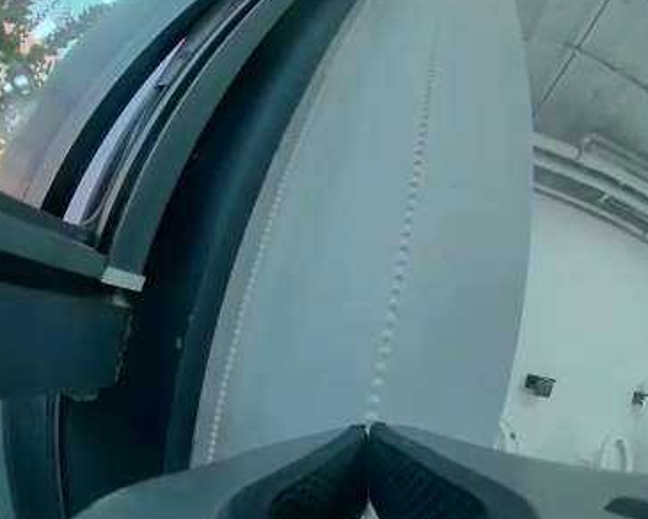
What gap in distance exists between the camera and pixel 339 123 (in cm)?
23.3

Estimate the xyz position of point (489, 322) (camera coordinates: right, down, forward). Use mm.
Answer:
(111, 41, 157)

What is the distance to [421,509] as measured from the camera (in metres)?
0.06

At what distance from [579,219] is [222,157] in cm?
250.2

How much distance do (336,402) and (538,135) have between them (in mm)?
1971

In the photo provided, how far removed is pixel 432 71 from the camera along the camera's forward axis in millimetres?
239

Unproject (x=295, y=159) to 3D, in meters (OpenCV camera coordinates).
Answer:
(-0.025, -0.086, 0.229)

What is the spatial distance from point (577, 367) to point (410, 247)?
82.64 inches

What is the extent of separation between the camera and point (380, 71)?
249 mm

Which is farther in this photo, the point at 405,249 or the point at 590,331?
the point at 590,331

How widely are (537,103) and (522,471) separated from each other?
2.23 meters

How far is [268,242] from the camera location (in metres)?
0.21

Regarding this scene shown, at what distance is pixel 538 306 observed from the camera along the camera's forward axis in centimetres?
145.3

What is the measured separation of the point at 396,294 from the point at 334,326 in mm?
48

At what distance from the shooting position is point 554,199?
1664 mm

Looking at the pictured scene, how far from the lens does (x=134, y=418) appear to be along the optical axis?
156 millimetres

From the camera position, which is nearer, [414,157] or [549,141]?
[414,157]

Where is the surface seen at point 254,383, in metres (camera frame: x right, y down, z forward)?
(-0.050, 0.085, 0.175)

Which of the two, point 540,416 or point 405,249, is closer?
point 405,249

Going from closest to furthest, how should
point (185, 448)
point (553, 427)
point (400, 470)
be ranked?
point (400, 470), point (185, 448), point (553, 427)

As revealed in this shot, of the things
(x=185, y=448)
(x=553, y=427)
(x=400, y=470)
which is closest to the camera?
(x=400, y=470)

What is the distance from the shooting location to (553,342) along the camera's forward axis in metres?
1.35

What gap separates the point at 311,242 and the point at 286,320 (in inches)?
2.35
